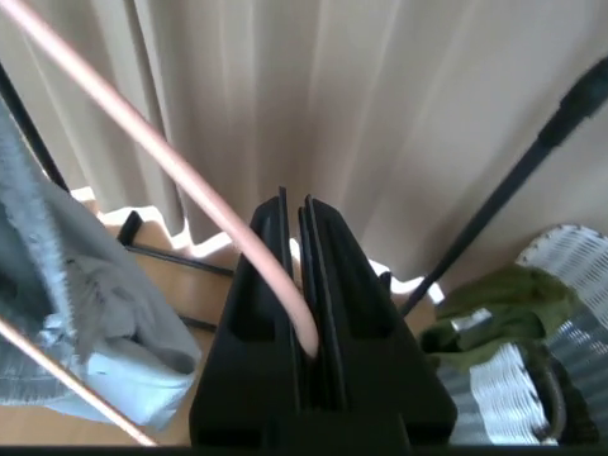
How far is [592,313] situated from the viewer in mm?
837

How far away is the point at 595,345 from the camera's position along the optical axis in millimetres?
834

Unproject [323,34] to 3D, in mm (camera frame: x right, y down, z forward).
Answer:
(28, -288, 615)

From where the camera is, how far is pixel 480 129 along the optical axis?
71.5cm

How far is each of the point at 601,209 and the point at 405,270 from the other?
493 mm

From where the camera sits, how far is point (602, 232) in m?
0.791

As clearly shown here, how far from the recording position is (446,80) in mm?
656

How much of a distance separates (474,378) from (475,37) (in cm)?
52.2

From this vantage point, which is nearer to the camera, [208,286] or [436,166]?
[436,166]

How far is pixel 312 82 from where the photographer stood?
690 mm

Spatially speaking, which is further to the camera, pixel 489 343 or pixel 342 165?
pixel 342 165

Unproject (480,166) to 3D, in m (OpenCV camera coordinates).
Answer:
(0.318, -0.112, 0.776)

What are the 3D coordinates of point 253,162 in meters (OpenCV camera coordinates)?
(-0.111, -0.142, 0.888)

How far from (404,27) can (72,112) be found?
64.5 cm

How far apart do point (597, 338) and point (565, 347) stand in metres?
0.068

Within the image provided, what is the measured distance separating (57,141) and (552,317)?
40.90 inches

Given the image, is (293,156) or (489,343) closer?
(489,343)

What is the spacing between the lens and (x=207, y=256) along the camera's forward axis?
1140 millimetres

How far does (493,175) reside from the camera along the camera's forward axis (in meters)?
0.775

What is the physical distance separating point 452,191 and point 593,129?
0.251m

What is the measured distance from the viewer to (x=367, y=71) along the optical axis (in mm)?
663
